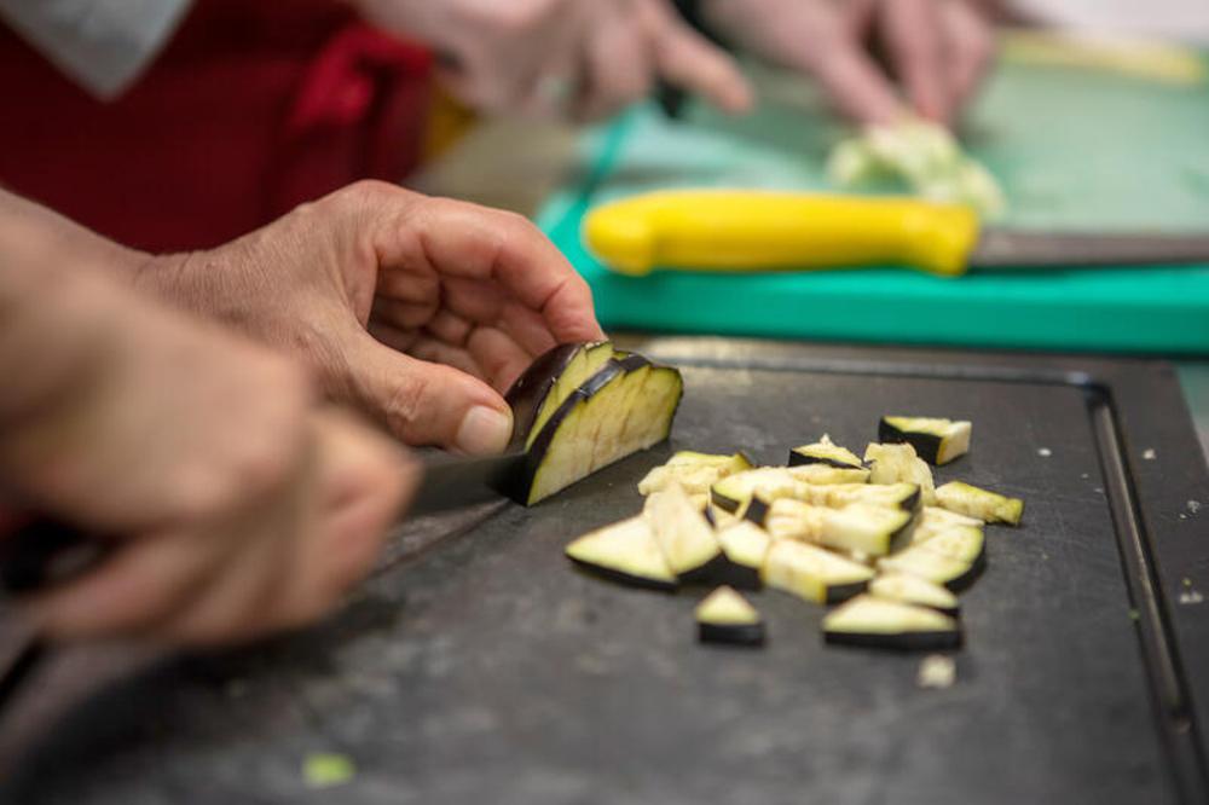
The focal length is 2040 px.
### Quick one: the yellow knife handle or the chopped vegetable pile at [816, 537], which is farther out from the camera?
The yellow knife handle.

### What does the yellow knife handle measure across? A rough figure will do.
Roughly 3 cm.

### How far does the eggplant slice at [601, 426] lie from the point of view of this shot? A rough figure will do.
Roughly 62 cm.

### How long is the chopped vegetable pile at [816, 537] physically? A rough figure will do.
Roughly 13 cm.

